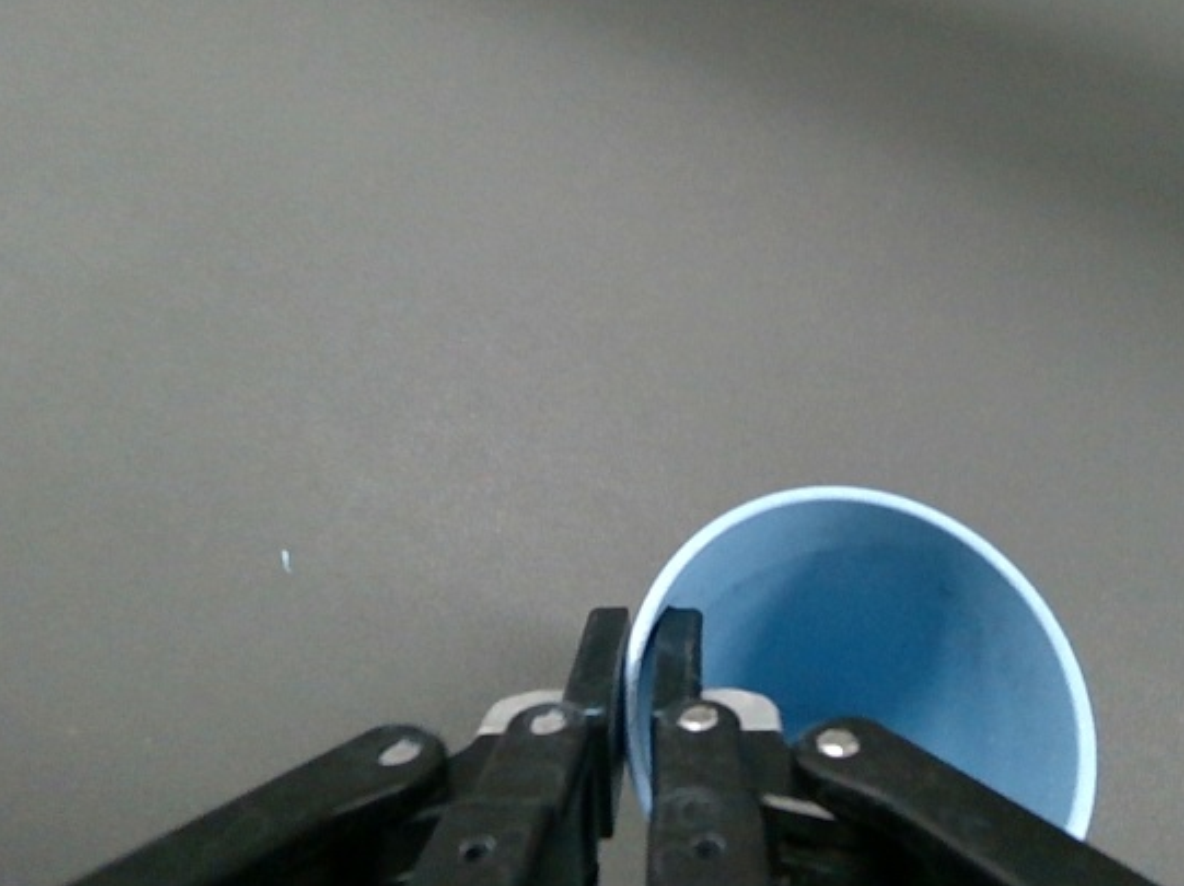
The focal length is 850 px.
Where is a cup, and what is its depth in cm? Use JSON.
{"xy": [852, 602], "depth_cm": 18.5}
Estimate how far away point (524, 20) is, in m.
0.420
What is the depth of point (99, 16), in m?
0.427
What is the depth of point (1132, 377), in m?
0.321
